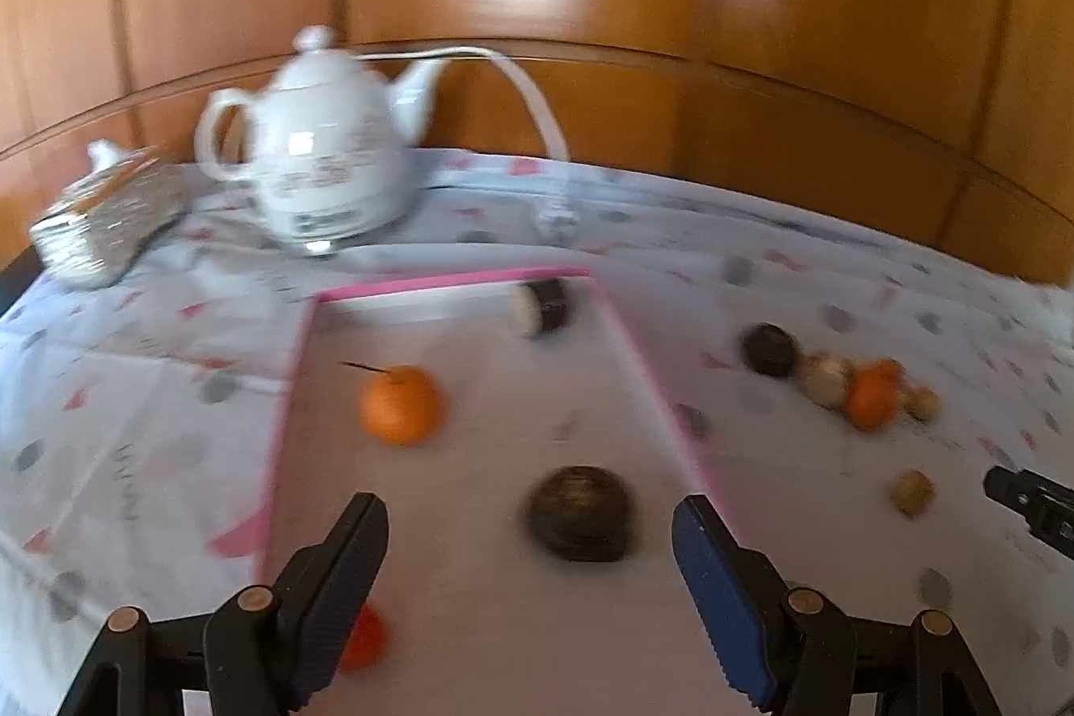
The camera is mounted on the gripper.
(1) A card covers exactly one half of the image, left or right. Which half must it be if the dark round fruit at (770,350) is hidden?
Solution: right
(2) Which direction, left or right, should a viewer glance to move from the orange at (402,404) over to the dark round fruit at (770,350) in this picture?
Solution: right
